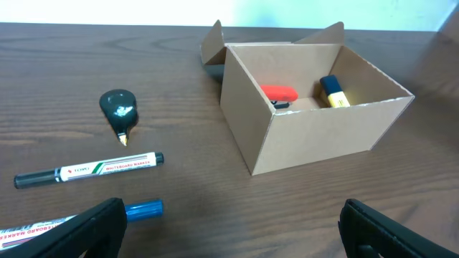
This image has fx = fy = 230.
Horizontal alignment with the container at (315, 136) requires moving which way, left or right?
right
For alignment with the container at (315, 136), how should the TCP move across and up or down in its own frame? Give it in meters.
0.094 meters to the right, 0.048 meters down
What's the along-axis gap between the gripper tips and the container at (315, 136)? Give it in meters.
0.158 meters
